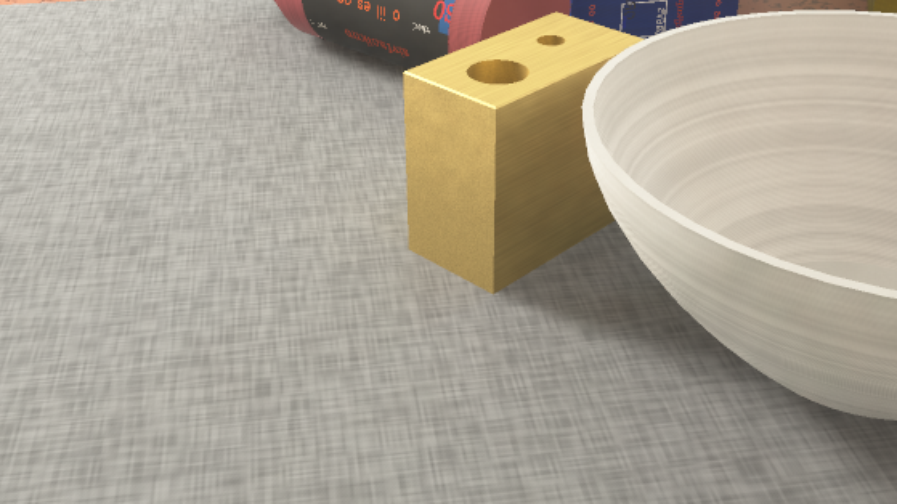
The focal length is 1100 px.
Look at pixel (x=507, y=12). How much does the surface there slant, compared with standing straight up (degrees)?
0
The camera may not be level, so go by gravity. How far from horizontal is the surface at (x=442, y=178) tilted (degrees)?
90
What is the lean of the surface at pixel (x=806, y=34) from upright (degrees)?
11
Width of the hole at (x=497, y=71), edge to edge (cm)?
2
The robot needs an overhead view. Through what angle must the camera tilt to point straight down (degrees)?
58
